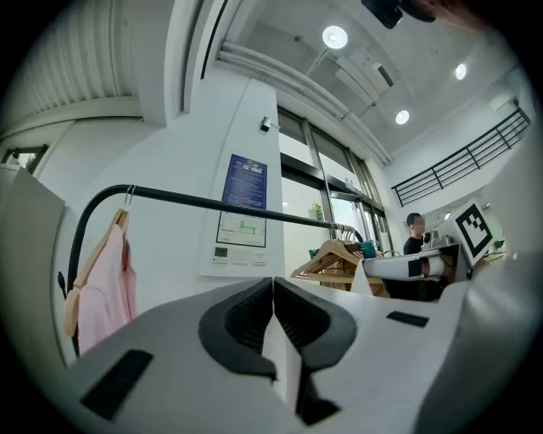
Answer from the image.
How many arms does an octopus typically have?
An octopus typically has eight arms.
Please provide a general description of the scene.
The photo shows a bright indoor space with white walls, tall windows and ceiling lights, seen through a wide-angle lens. A black clothes rail holds a pink garment on the left and several wooden hangers further along, with a black gripper in the foreground. A person is visible on the right near a panel bearing a black-and-white square marker.
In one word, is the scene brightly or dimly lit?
Brightly
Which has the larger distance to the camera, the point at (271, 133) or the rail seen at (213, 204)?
point at (271, 133)
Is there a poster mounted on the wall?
Yes, a poster is mounted on the wall.
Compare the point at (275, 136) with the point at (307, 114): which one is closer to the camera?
point at (275, 136)
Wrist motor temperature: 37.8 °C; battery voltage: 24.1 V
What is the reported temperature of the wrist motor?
The reported wrist motor temperature is 37.8 °C.
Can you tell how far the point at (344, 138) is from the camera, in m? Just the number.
3.05
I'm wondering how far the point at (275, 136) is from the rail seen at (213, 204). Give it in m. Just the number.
1.27
